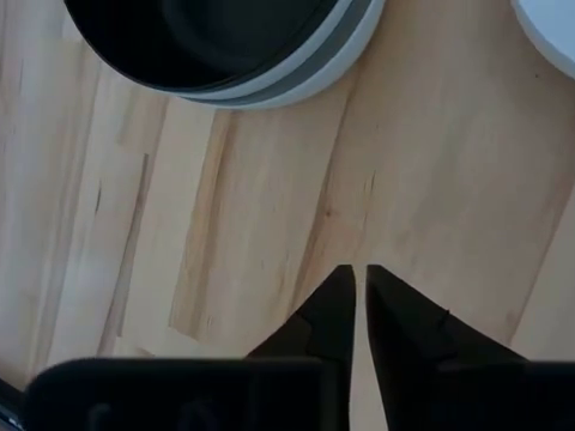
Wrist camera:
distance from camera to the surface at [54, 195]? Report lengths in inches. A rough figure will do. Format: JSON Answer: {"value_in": 14}
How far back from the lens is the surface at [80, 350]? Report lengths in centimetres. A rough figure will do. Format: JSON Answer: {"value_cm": 36}
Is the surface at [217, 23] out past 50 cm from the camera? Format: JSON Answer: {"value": false}
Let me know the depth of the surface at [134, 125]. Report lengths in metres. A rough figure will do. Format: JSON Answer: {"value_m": 0.32}
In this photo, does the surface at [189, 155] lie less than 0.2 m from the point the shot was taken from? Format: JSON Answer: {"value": false}
